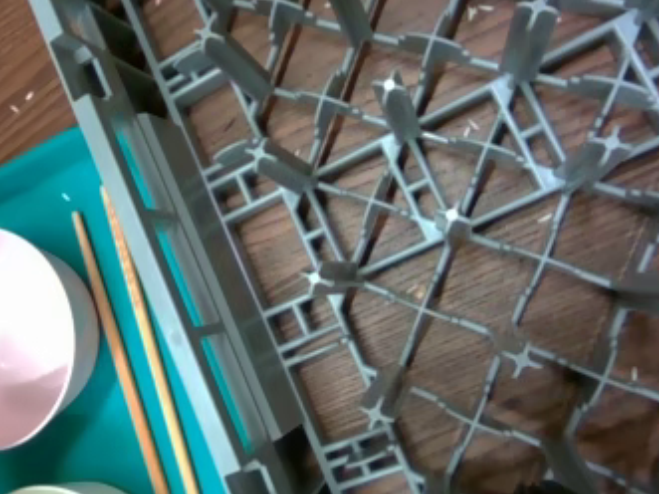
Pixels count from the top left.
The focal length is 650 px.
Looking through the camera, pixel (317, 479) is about 0.304 meters away.
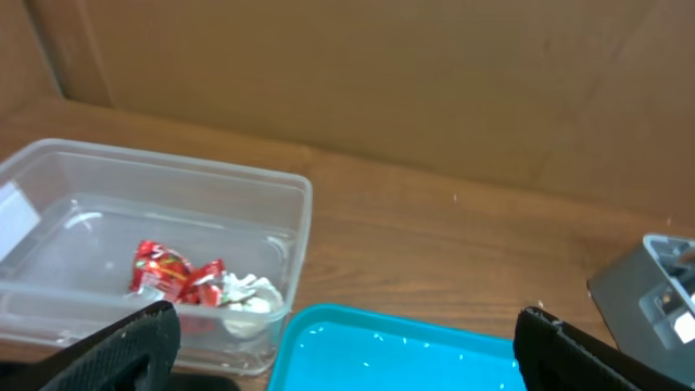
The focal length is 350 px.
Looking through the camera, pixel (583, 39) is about 0.486 meters away.
